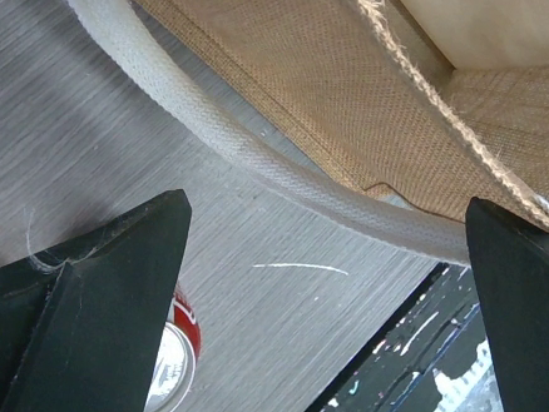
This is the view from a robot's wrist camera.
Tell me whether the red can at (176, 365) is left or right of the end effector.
left
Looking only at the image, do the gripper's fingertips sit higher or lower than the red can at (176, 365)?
higher
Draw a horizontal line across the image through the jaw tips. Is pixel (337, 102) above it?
yes
